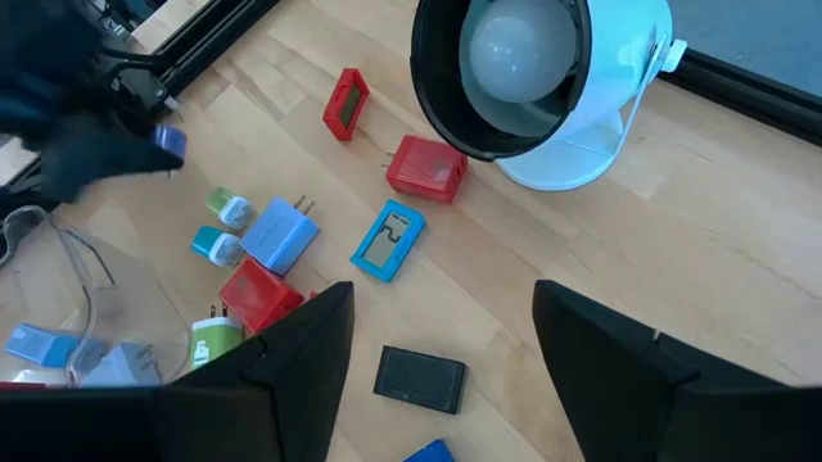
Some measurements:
Judging by the image, how wide do you think the red block near [429, 166] is? A rough figure will do. Spell it out.
six centimetres
would the blue block near [284, 230] be more than 8 centimetres across
Yes or no?
no
What's the distance to the blue block near [284, 230] from the camera position? A rough figure will do. Spell it out.
thirty-six centimetres
